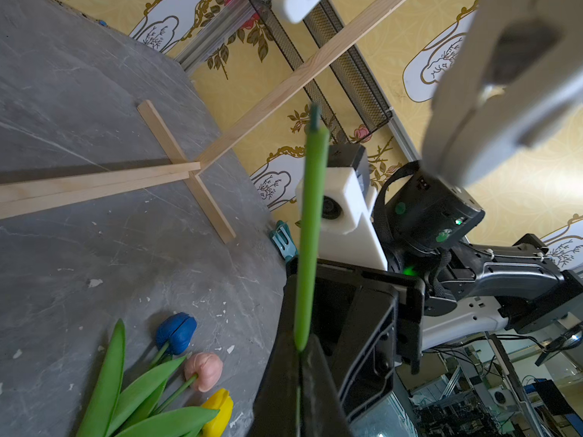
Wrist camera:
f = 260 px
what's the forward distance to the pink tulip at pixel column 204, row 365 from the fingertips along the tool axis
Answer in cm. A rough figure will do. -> 11
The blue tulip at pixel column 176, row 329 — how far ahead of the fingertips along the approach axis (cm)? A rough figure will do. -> 12
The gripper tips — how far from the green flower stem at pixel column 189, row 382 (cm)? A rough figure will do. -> 25
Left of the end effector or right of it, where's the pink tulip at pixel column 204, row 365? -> left
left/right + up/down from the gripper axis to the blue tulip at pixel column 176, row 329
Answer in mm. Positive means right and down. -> (-126, 147)
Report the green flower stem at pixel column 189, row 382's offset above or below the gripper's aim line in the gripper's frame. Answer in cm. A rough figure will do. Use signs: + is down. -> 20
